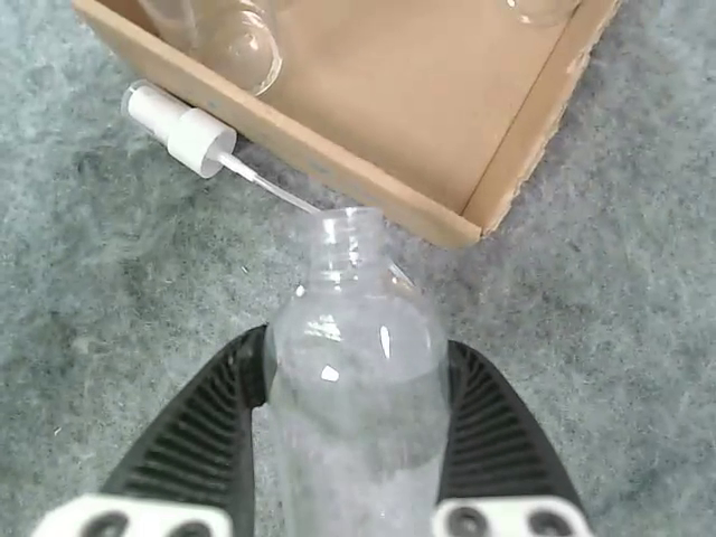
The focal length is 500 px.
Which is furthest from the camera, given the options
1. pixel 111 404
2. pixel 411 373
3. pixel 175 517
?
pixel 111 404

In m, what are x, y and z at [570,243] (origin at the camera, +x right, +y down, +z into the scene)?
(0.090, -0.012, 0.228)

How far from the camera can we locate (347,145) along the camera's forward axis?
22.2 cm

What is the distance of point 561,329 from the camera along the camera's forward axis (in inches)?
8.83

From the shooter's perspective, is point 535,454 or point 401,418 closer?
point 535,454

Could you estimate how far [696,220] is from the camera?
23.4 cm

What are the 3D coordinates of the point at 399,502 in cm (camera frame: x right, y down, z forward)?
(0.8, 5.7, 12.4)

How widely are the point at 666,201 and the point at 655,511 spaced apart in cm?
13.8

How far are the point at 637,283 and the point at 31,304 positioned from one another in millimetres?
262

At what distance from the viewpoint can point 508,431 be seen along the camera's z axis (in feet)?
0.315

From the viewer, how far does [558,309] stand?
225 mm

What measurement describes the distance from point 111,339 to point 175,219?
2.20 inches

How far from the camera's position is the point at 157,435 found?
0.297 feet

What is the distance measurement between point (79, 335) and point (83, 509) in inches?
6.20

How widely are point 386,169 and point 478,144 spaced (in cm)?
4.4

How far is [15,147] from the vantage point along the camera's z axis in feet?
0.703

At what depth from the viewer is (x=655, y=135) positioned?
236mm

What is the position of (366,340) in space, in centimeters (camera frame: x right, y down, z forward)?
(-0.1, 1.7, 12.0)

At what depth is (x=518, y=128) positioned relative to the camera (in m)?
0.221

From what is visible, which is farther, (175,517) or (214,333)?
(214,333)

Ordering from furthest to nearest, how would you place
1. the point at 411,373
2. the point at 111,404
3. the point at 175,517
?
1. the point at 111,404
2. the point at 411,373
3. the point at 175,517

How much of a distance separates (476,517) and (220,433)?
0.160 feet

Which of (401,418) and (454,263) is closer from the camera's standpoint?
(401,418)
